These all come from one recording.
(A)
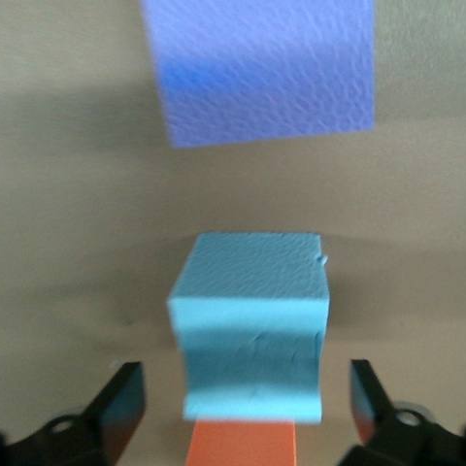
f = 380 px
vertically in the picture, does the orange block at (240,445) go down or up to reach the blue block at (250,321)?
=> up
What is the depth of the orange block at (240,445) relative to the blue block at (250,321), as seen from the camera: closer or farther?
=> farther
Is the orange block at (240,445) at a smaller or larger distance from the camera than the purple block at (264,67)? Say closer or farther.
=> farther
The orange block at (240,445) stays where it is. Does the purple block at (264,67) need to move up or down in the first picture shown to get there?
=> down
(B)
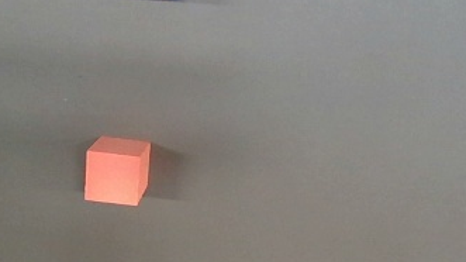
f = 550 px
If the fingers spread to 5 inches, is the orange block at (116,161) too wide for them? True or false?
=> false
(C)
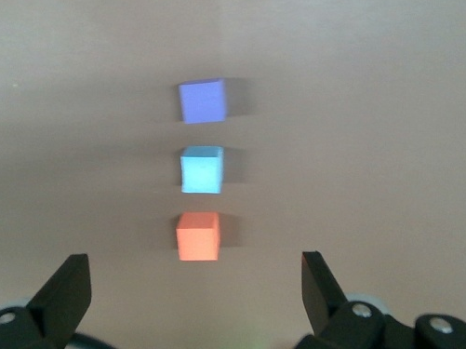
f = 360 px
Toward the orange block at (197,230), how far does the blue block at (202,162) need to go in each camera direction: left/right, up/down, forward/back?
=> left: 0.4 inches, down: 4.7 inches, forward: 1.4 inches
